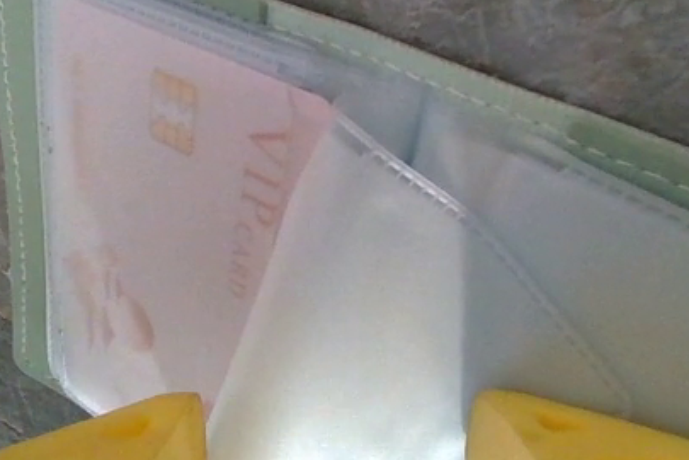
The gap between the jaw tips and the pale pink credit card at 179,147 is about 46mm.
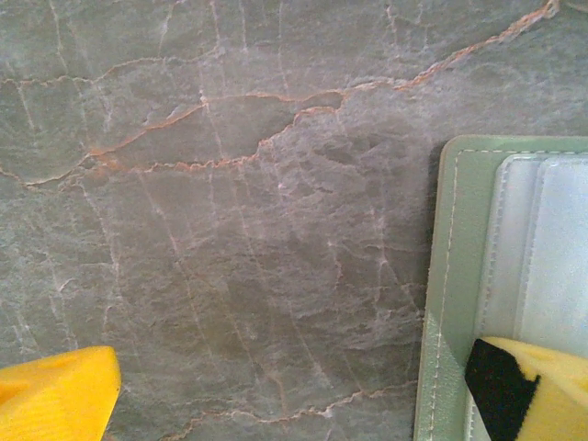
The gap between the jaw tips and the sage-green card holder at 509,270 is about 58mm.
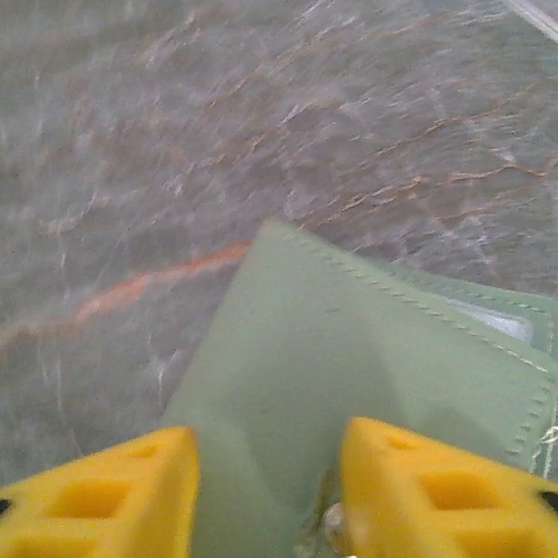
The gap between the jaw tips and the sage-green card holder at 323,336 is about 28mm.
